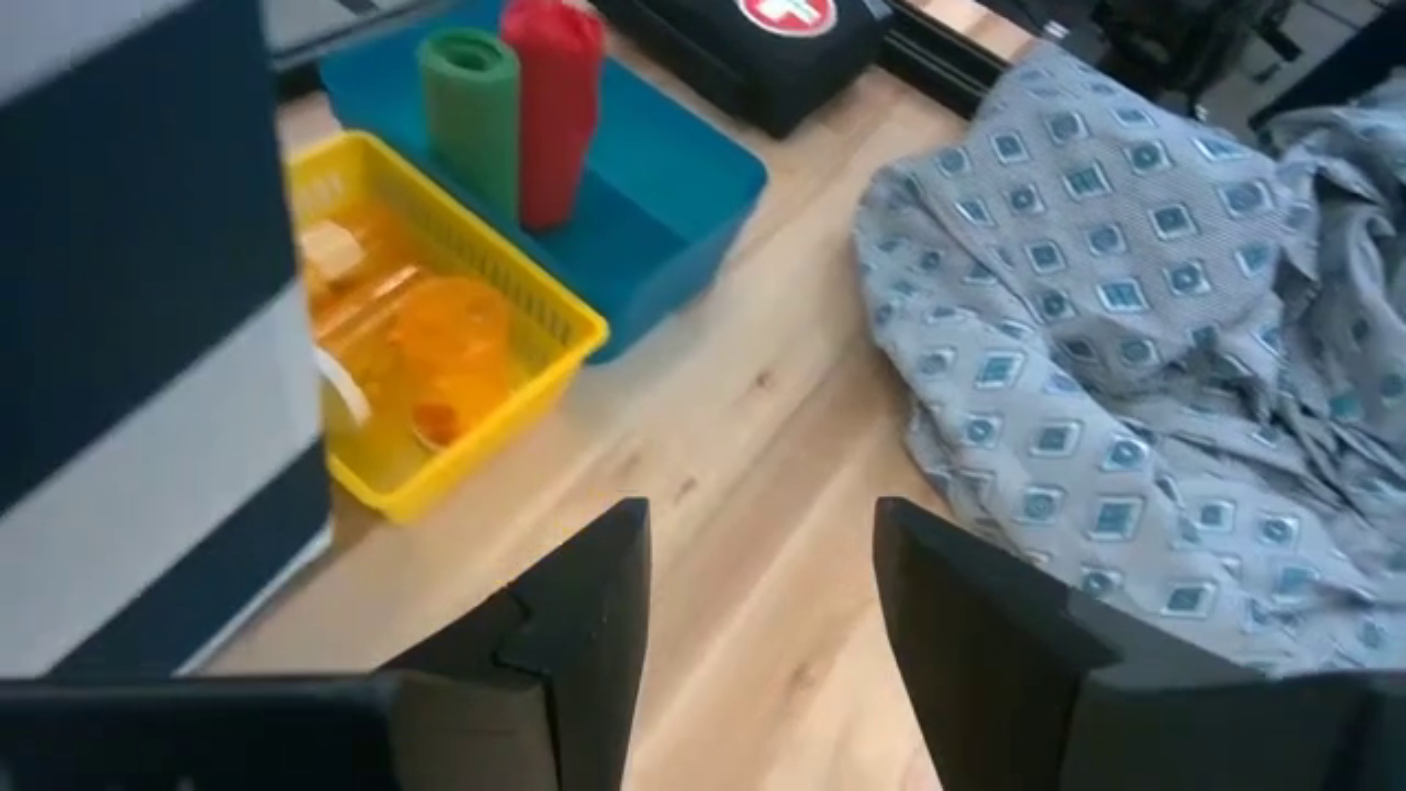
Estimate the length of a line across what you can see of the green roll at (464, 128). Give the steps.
Physical span ~ 3.8 cm
Opposite edges: (427, 128), (517, 128)
Span in pixels = 517 - 427 = 90 px
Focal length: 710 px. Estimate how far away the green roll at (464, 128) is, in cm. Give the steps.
Distance from the camera = focal length * physical span / span in pixels = 710 * 3.8 / 90 = 30.0 cm
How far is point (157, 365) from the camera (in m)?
0.123
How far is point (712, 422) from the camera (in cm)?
34.4
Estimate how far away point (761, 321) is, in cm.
38.6
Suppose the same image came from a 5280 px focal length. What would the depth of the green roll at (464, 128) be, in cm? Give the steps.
Distance from the camera = focal length * physical span / span in pixels = 5280 * 3.8 / 90 = 222.9 cm
